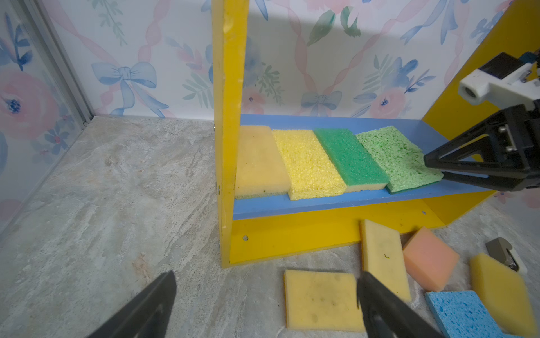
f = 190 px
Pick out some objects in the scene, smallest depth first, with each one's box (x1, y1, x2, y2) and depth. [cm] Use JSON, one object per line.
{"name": "yellow sponge", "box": [235, 126, 291, 199], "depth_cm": 22.8}
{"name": "yellow sponge", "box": [273, 130, 347, 200], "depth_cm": 24.7}
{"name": "yellow sponge", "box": [284, 270, 365, 332], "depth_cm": 27.3}
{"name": "blue sponge", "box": [426, 291, 504, 338], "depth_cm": 29.5}
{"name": "yellow sponge", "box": [361, 220, 411, 302], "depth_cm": 33.4}
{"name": "pink sponge", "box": [403, 227, 459, 292], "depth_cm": 34.2}
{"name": "yellow and blue shelf", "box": [212, 0, 540, 268], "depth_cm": 34.2}

